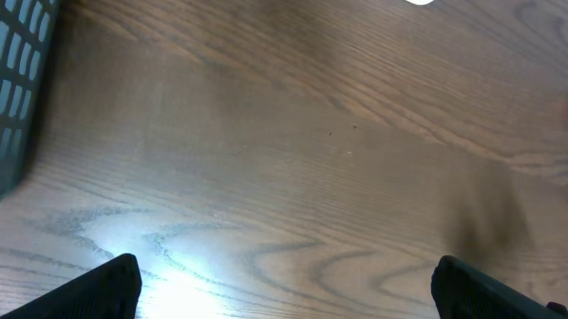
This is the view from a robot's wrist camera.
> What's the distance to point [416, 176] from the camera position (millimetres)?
That's 460 millimetres.
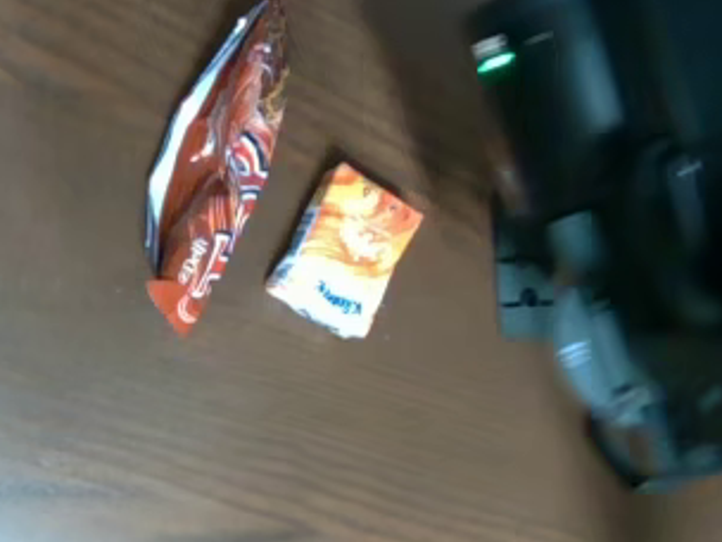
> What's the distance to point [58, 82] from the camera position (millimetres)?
That's 361 millimetres.
